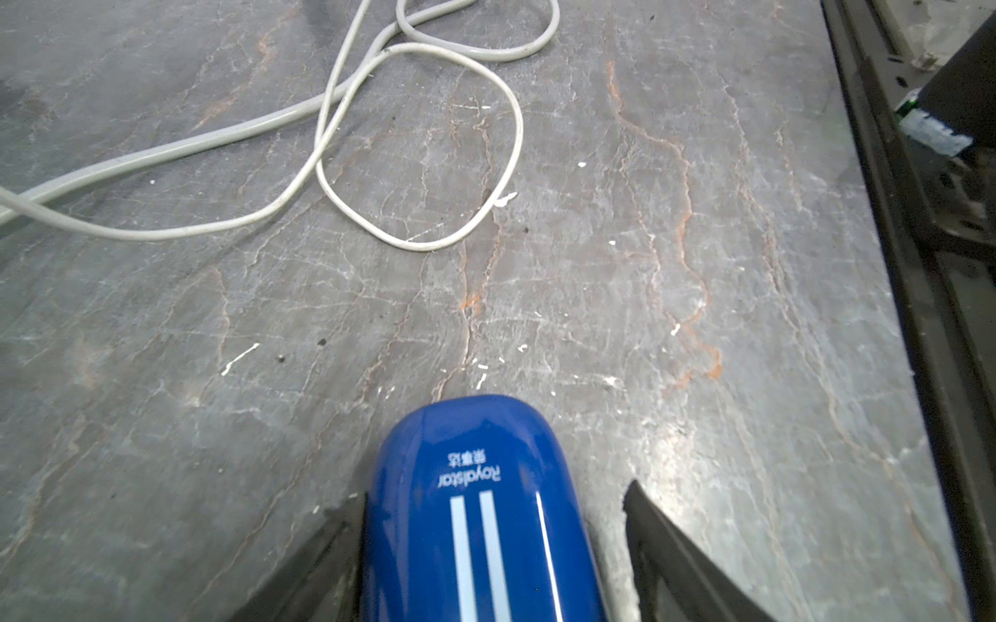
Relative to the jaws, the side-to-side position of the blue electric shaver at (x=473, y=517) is 0.5 centimeters left.
